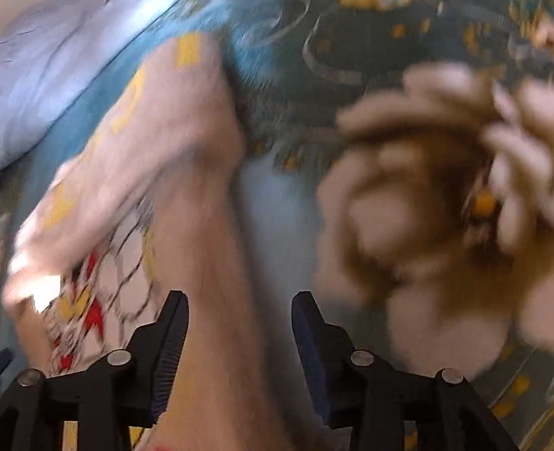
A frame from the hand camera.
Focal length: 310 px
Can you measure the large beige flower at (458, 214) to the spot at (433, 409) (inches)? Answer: About 3.3in, straight-line.
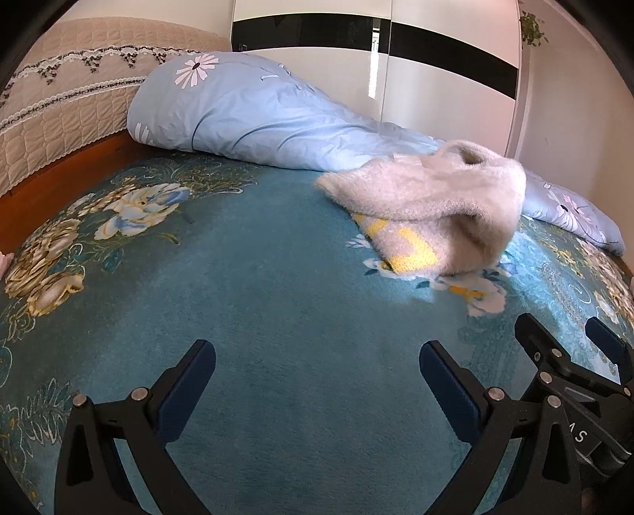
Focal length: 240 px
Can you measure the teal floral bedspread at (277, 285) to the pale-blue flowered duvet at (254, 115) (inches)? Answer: About 17.7in, straight-line.
